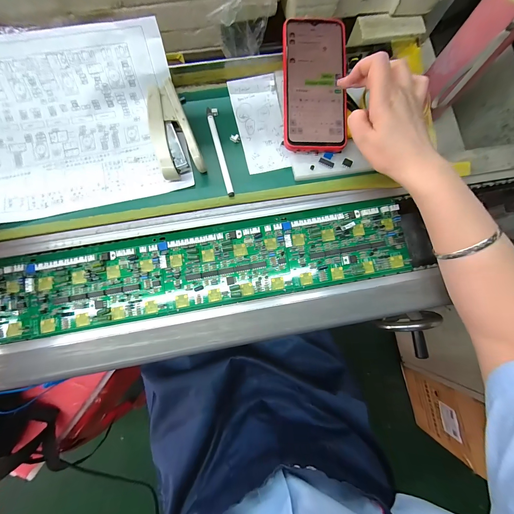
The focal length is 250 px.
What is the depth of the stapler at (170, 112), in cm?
30.2
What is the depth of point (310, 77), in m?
0.30
